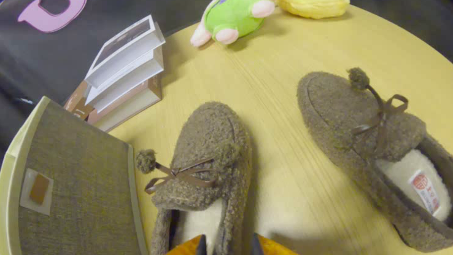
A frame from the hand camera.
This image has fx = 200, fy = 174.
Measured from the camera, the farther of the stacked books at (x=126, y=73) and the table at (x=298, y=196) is the stacked books.
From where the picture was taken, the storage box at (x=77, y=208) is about fifteen centimetres away.
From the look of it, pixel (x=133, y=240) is nineteen centimetres from the camera.
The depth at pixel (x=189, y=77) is thirty-seven centimetres.
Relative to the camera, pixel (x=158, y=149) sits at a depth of twenty-eight centimetres.
